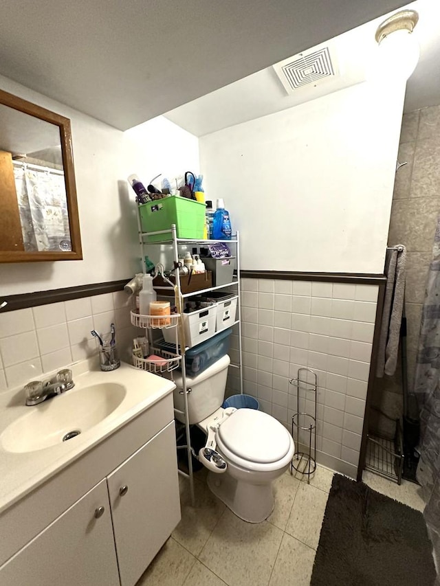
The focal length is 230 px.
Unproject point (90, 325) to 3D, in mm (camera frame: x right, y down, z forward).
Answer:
(-614, 153, 1105)

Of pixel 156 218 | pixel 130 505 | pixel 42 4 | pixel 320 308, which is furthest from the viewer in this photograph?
pixel 320 308

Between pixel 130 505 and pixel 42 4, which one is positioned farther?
pixel 130 505

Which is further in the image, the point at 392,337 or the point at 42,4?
the point at 392,337

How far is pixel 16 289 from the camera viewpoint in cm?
87

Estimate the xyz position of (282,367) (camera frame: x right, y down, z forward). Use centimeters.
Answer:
(41, 49, 154)

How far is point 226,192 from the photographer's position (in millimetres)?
1587

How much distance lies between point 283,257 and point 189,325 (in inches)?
28.8

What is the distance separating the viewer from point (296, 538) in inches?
44.0

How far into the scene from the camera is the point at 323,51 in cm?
94

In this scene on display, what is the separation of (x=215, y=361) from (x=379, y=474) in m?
1.20

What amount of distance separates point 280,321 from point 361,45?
1316 mm

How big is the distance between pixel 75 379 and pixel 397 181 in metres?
2.04

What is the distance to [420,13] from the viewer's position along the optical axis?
0.81 m

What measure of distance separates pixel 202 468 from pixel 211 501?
0.19 meters

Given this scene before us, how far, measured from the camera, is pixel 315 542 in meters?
1.09

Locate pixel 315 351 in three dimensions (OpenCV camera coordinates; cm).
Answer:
(57, 35, 141)

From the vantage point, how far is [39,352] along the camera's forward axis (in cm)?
94

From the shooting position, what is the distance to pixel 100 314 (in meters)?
1.14

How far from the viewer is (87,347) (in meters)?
1.10

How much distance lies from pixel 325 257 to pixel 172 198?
0.88m

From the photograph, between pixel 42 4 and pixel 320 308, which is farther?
pixel 320 308

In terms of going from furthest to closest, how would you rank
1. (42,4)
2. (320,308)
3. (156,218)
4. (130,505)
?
(320,308), (156,218), (130,505), (42,4)
